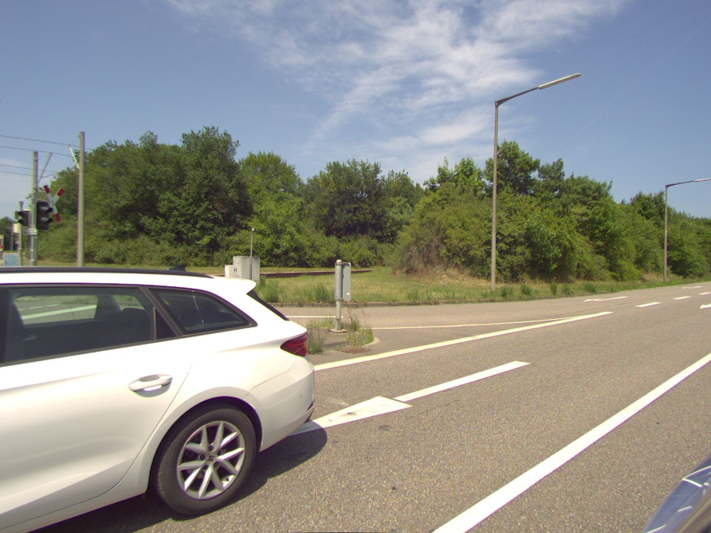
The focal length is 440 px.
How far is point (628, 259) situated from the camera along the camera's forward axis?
38201mm

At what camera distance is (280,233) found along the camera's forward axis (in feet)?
144

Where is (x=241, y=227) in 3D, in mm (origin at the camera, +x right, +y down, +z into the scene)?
(-11953, -3959, 45705)

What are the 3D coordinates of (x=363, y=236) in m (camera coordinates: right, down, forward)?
(0.90, -3.40, 52.64)

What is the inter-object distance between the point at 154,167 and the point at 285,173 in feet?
55.0

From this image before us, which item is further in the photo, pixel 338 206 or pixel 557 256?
pixel 338 206

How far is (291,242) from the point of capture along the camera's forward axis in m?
43.8

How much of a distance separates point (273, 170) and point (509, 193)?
32.9m

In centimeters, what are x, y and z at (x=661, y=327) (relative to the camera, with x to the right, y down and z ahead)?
(746, 143, 1101)

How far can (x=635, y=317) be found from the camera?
13037mm

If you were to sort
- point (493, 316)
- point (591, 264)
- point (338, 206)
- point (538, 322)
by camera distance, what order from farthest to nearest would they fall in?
point (338, 206)
point (591, 264)
point (493, 316)
point (538, 322)

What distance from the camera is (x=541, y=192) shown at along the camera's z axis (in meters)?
31.7

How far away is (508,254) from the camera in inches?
1056

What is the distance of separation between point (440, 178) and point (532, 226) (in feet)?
31.4

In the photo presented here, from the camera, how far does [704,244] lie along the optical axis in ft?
207

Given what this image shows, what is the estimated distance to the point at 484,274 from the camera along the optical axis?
26.4 metres

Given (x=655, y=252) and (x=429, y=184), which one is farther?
(x=655, y=252)

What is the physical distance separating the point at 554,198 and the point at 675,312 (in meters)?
18.9

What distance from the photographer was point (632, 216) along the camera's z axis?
41.9m

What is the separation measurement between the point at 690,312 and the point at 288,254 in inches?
1329

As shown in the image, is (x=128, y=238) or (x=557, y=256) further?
(x=128, y=238)

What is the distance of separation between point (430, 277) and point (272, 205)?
79.9 ft

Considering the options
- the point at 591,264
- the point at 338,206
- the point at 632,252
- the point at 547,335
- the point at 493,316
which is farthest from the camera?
the point at 338,206
